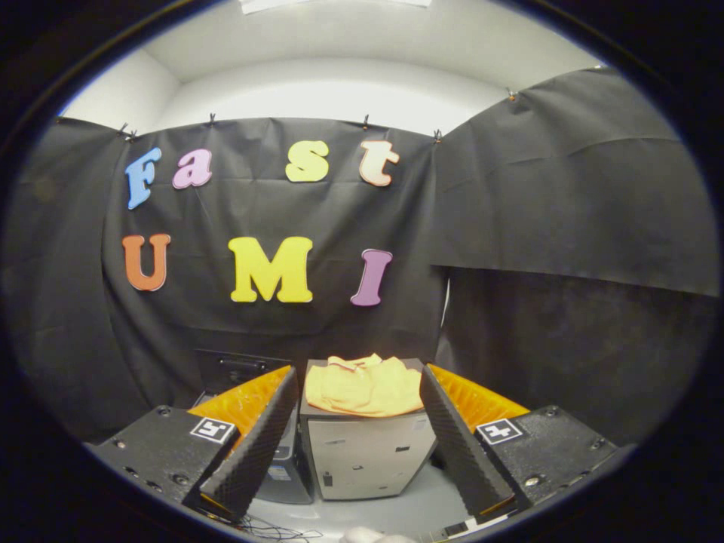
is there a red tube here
no
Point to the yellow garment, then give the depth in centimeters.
column 365, row 386, 54.3 centimetres
